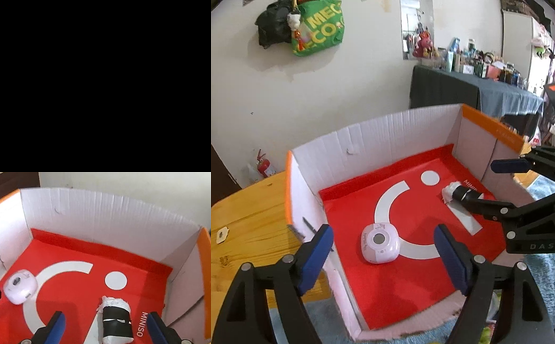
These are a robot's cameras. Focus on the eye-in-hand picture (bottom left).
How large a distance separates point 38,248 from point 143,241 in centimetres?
18.6

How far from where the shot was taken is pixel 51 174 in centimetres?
119.6

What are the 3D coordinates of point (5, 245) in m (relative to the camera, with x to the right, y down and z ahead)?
(-0.176, -0.029, 0.212)

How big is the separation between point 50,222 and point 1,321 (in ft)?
0.573

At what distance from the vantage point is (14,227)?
0.224 meters

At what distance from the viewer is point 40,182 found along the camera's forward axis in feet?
4.226

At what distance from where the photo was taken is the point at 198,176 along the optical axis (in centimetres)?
79.9

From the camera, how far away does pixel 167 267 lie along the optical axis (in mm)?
210

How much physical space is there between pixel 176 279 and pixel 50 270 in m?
0.198

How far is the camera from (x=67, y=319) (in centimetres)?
17.0

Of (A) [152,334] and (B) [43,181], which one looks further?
(B) [43,181]

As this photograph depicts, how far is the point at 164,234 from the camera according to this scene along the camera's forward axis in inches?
7.01

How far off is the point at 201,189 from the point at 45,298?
1.222m

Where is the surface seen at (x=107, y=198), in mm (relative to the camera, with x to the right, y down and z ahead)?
(3, -75, 172)

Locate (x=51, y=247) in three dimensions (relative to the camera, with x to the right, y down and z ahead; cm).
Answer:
(-9.8, -2.1, 25.4)

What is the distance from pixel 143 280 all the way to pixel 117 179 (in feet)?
3.634

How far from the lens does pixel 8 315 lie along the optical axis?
0.163 metres

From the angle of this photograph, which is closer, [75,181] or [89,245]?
[89,245]

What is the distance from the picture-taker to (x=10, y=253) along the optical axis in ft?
0.746

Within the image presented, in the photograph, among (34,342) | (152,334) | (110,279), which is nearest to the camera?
(34,342)

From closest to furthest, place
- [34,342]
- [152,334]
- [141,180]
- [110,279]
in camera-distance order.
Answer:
1. [34,342]
2. [152,334]
3. [110,279]
4. [141,180]

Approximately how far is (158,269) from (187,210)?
1.113m
